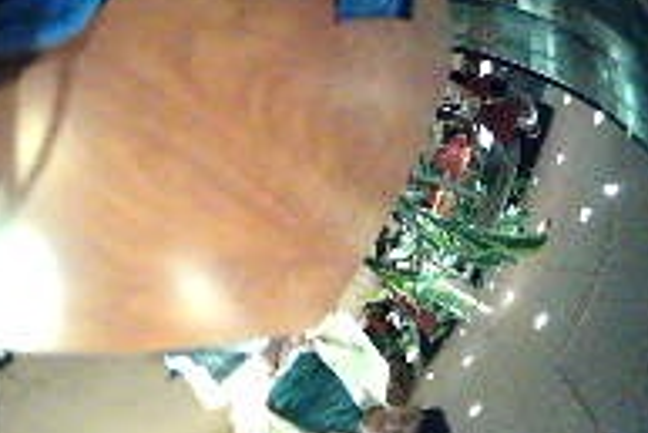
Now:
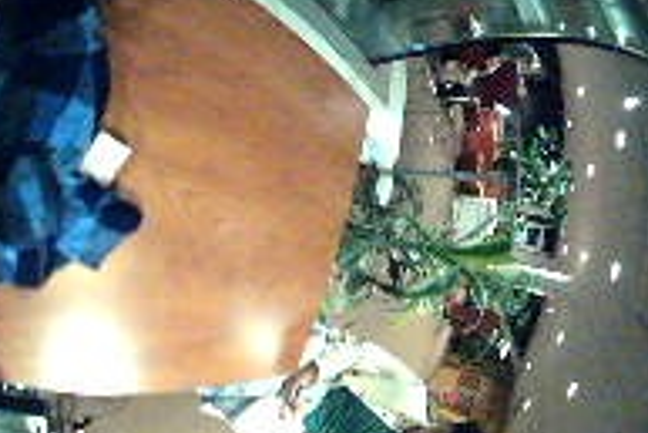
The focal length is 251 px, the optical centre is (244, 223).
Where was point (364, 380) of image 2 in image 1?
[336, 350]
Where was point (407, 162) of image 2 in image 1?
hidden
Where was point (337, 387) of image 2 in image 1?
[308, 352]
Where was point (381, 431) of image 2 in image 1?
[345, 406]
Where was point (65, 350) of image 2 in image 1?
[12, 227]
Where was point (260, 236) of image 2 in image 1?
[384, 131]
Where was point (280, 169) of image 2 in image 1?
[415, 65]
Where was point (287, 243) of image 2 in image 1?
[391, 157]
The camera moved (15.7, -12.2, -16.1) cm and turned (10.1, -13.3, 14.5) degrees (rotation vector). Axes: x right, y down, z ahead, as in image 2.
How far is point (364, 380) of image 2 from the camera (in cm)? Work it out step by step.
Match in image 1: (336, 350)
Lens distortion: too large to triangulate
Depth ≈ 76.1 cm
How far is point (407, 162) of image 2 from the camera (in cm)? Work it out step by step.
Match in image 1: hidden, so can't triangulate
Depth ≈ 236.7 cm
